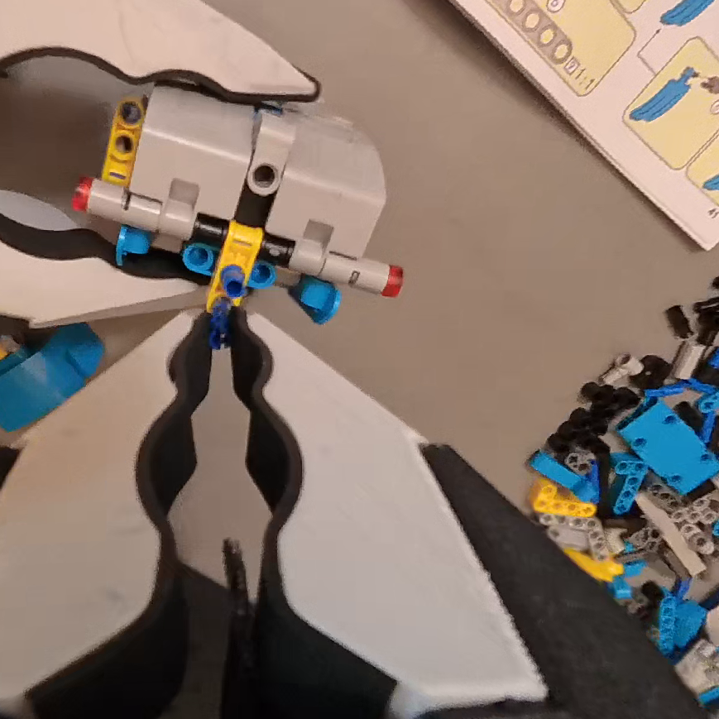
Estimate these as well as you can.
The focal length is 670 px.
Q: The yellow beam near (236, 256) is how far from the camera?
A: It's roughly 153 mm from the lens.
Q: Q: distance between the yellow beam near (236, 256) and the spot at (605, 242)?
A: Close to 195 mm.
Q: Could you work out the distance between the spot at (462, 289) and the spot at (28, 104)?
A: Just about 186 mm.
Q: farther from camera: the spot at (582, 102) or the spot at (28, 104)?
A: The spot at (582, 102) is farther.
